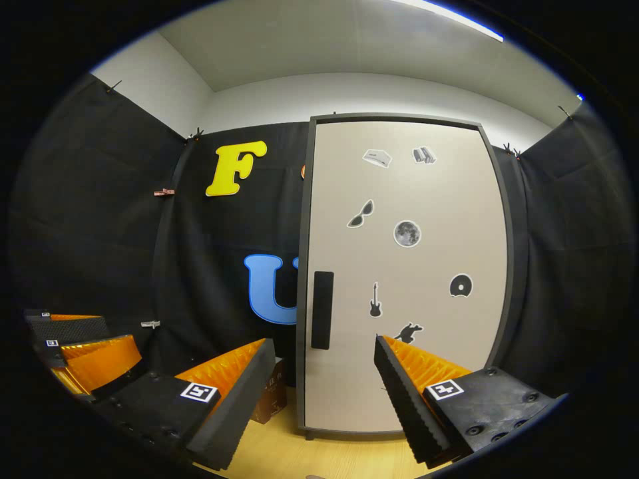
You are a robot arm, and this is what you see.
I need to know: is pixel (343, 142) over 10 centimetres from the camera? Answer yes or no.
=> yes
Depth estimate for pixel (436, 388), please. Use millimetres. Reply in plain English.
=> Relative to the camera, pixel (436, 388) sits at a depth of 57 millimetres.
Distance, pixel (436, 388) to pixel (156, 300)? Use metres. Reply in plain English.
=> The distance from pixel (436, 388) to pixel (156, 300) is 1.127 metres.
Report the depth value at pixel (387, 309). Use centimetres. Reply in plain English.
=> Seen from the camera, pixel (387, 309) lies at a depth of 30.6 centimetres.
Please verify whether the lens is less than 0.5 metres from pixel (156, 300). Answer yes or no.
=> no
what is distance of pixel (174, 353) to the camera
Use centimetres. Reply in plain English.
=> In this image, the depth of pixel (174, 353) is roughly 74.9 centimetres.
